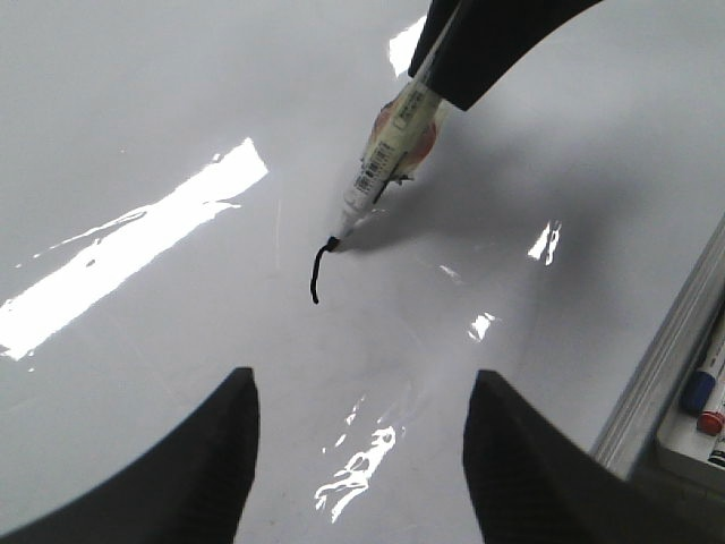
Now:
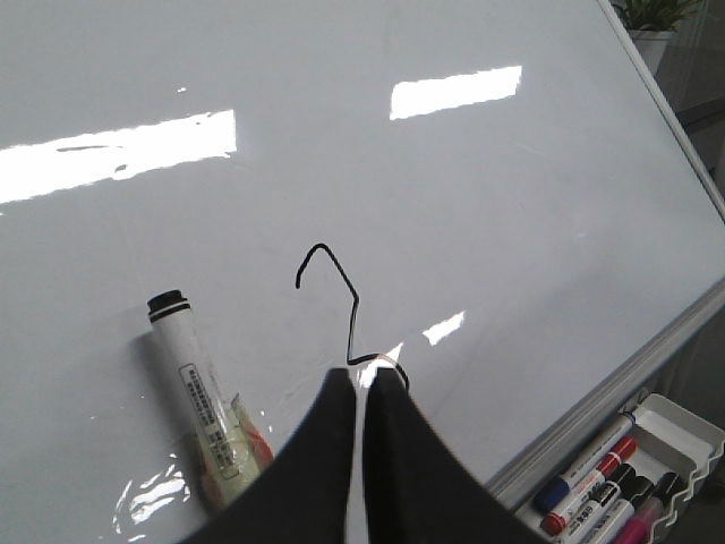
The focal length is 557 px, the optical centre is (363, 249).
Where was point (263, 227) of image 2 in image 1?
[256, 255]
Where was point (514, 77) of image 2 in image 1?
out of view
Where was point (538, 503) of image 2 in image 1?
[686, 406]
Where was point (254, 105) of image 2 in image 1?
[199, 135]
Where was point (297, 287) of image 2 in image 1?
[316, 302]
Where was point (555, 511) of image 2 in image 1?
[708, 408]
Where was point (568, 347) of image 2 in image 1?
[646, 238]
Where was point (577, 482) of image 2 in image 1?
[719, 370]
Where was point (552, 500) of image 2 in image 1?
[700, 398]
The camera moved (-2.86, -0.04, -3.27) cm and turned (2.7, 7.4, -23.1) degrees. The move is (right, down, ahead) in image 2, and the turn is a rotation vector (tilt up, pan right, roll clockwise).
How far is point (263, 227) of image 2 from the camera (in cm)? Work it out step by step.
In image 1: (256, 255)
Lens distortion: small
Corrected for the turn = (256, 255) rotated by (-2.7, -7.4, 23.1) degrees = (182, 223)
Shift in x = 182 - 263 = -81 px
Pixels from centre = 182 - 363 = -181 px
Depth = (focal length * move right - pixels from centre * move ahead) / shift = (557 * (-2.86) - (-181) * (-3.27)) / (-81) = (-1593.02 - 591.87) / (-81) = -2184.89 / (-81) = 27.0 cm
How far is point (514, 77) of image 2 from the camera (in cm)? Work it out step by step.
In image 1: out of view, so can't triangulate
Estimated depth ≈ 43.4 cm
